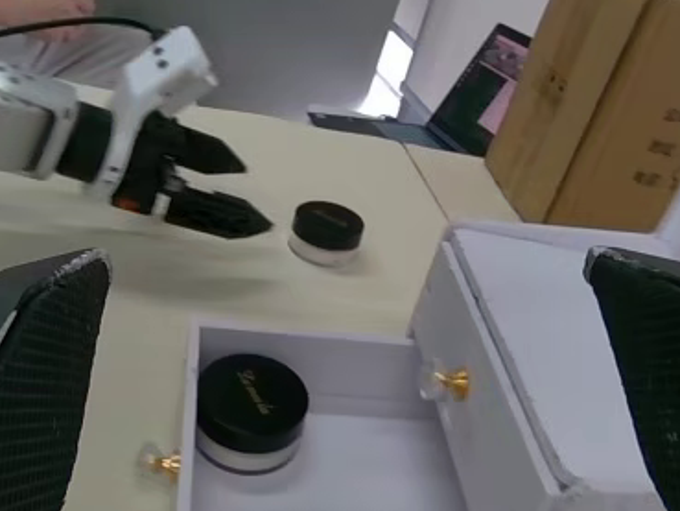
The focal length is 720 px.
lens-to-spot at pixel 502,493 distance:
264mm
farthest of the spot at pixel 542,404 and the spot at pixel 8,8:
the spot at pixel 8,8
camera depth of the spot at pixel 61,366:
83mm
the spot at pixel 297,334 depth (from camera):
366mm
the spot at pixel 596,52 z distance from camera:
626mm
